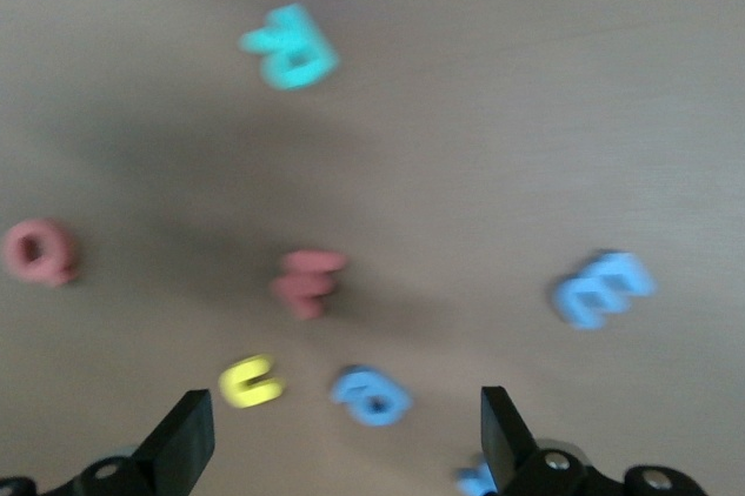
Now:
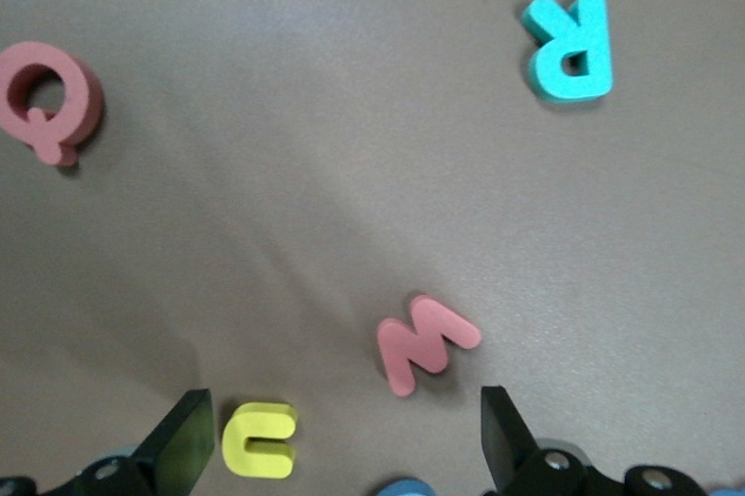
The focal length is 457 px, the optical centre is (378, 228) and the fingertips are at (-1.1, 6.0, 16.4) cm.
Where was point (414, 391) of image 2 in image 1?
[326, 312]
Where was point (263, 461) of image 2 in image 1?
[258, 392]
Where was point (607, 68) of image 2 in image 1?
[325, 53]
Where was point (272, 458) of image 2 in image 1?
[264, 388]
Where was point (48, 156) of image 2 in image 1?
[58, 281]
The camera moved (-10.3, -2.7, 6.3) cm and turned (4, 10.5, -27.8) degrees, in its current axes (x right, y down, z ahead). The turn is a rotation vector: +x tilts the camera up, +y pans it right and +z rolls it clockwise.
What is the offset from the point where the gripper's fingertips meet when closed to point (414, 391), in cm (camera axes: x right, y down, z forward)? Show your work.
In image 1: (326, 312)
Lens distortion: small
With the camera's turn undone = (326, 312) rotated by (-4, -10.5, 27.8) degrees = (197, 292)
Parallax in x = 197 - 414 = -217 px
Pixels from centre = 197 - 378 = -181 px
Depth = (focal length * move right - pixels from centre * move ahead) / parallax = (457 * (-10.3) - (-181) * 6.3) / (-217) = (-4707.1 - (-1140.3)) / (-217) = -3566.8 / (-217) = 16.4 cm
Right of the camera = (x - centre x) * depth / focal length = (414 - 378) * 16.4 / 457 = 1.3 cm
Down from the camera = (y - centre y) * depth / focal length = (391 - 228) * 16.4 / 457 = 5.8 cm
From the fingertips = (right, down, depth) - fingertips = (1.3, 5.8, 16.4) - (-1.1, 6.0, 16.4) = (2.4, -0.2, 0.0) cm
If I closed now, would that point be between the fingertips? maybe
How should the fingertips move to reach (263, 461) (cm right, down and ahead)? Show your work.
In image 1: (258, 392)
Lens distortion: small
With the camera's turn undone = (258, 392) rotated by (-4, -10.5, 27.8) degrees = (82, 338)
Parallax in x = 82 - 263 = -181 px
Pixels from centre = 82 - 378 = -296 px
Depth = (focal length * move right - pixels from centre * move ahead) / parallax = (457 * (-10.3) - (-296) * 6.3) / (-181) = (-4707.1 - (-1864.8)) / (-181) = -2842.3 / (-181) = 15.7 cm
Right of the camera = (x - centre x) * depth / focal length = (263 - 378) * 15.7 / 457 = -4.0 cm
Down from the camera = (y - centre y) * depth / focal length = (461 - 228) * 15.7 / 457 = 8.0 cm
From the fingertips = (right, down, depth) - fingertips = (-4.0, 8.0, 15.7) - (-1.1, 6.0, 16.4) = (-2.9, 2.0, -0.7) cm
If I closed now, would that point be between the fingertips? no
